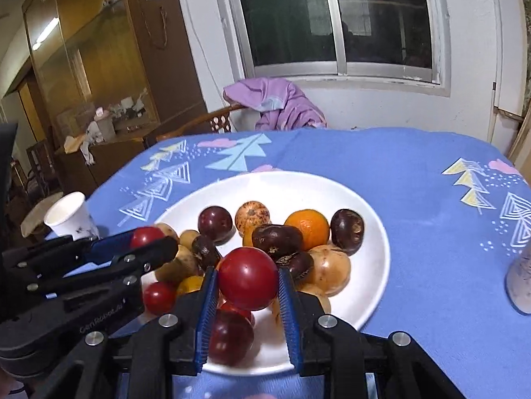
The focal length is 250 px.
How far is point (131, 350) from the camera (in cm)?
6.7
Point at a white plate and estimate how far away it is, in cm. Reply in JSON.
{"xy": [286, 192], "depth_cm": 32.0}
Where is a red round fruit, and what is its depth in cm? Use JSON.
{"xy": [248, 275], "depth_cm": 11.2}
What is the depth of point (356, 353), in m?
0.062
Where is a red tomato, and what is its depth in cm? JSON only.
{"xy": [158, 296], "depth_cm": 19.5}
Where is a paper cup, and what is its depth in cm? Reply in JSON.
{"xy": [68, 217], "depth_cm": 26.4}
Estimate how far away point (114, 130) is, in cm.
117.8
